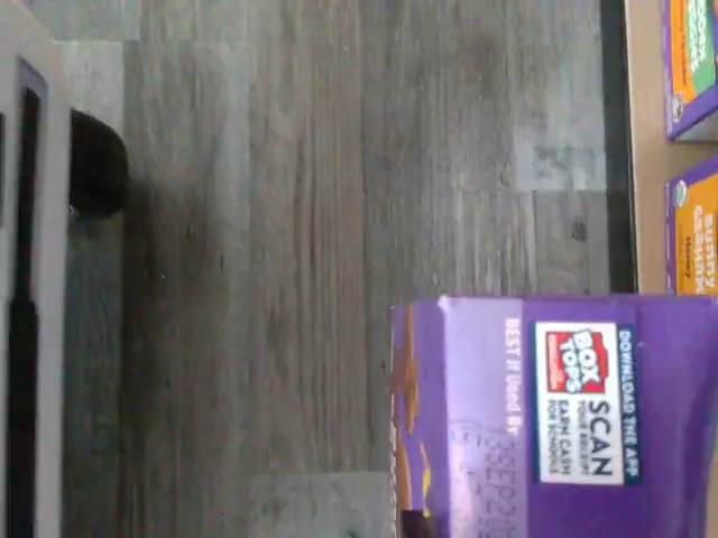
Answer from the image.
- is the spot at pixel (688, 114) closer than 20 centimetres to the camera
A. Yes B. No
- B. No
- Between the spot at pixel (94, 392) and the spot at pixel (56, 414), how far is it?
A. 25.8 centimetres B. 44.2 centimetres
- A. 25.8 centimetres
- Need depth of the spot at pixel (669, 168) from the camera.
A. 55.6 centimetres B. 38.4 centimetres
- A. 55.6 centimetres
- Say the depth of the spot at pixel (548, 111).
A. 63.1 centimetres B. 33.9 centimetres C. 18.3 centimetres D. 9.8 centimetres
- A. 63.1 centimetres
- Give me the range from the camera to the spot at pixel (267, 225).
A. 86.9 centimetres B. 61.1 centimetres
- B. 61.1 centimetres
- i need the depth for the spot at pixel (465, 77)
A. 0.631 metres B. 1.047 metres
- A. 0.631 metres
